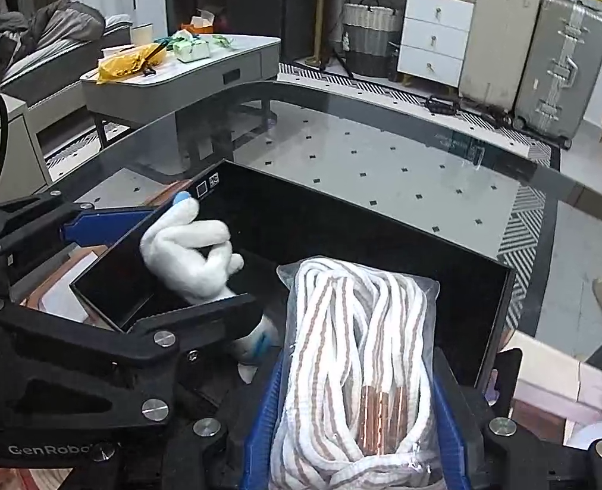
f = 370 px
Prompt: What is the depth value of the plush at (194, 256)?
Response: 17 centimeters

Prompt: What distance is there between the plush at (194, 256) and the spot at (512, 124)?
Response: 183 centimeters

Prompt: What's the distance to the spot at (423, 32) from the camera position?
Response: 156 centimeters

